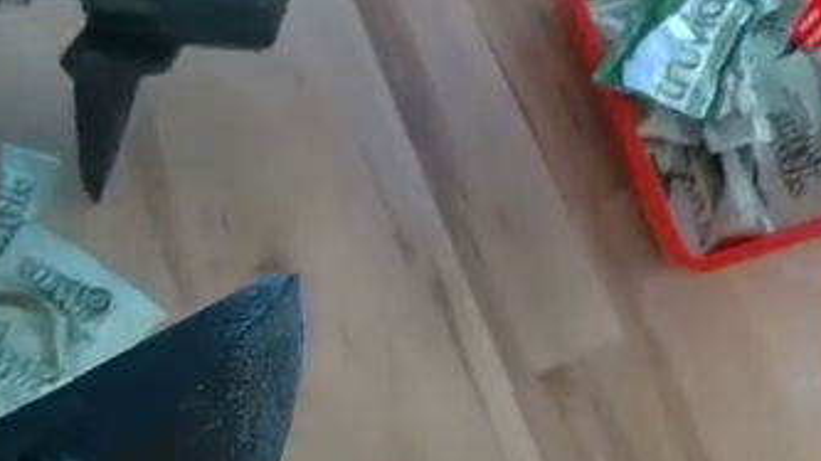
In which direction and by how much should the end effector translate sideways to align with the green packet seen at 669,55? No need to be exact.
right by 4 cm

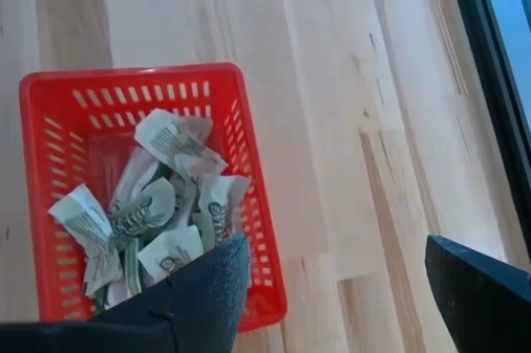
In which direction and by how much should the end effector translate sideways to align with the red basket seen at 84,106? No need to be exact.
left by 14 cm

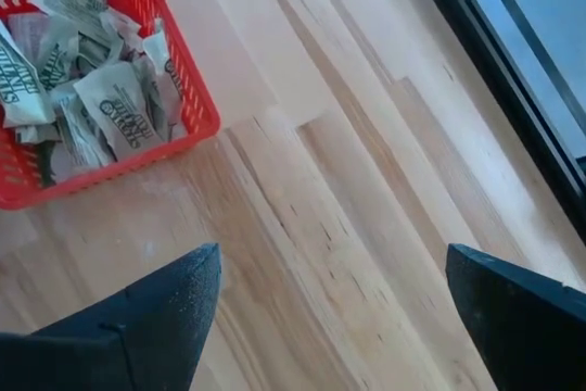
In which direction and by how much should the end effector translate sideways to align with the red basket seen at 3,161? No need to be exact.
left by 16 cm

